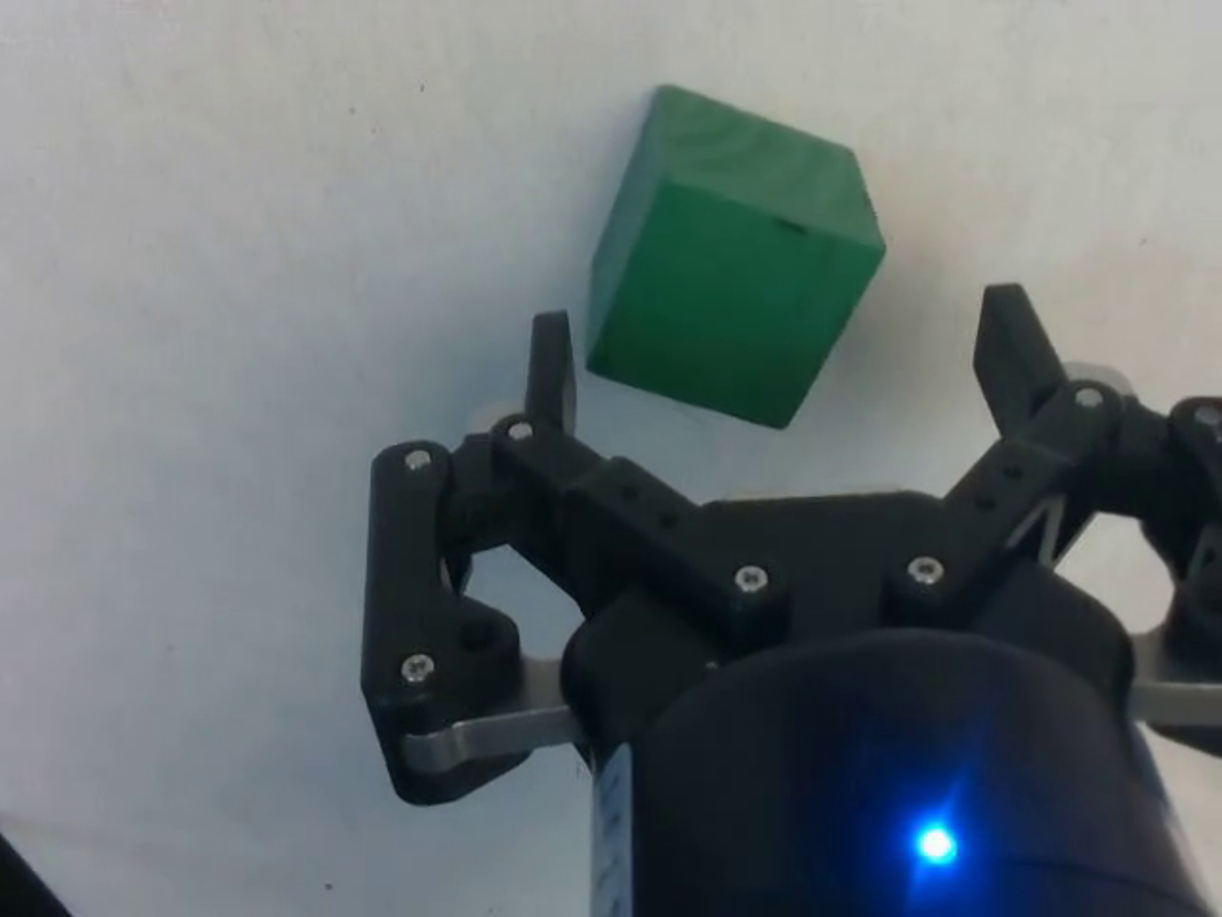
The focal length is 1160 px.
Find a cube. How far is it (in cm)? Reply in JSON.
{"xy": [734, 256], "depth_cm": 23.1}
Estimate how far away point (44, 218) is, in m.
0.293
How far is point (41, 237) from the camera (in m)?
0.296
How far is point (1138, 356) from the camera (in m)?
0.305
